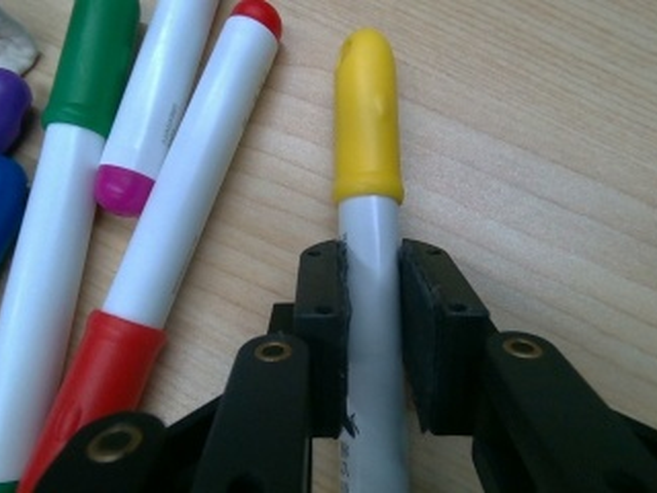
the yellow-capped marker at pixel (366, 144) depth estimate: 9.0 cm.
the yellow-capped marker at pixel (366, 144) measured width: 1.3 cm.
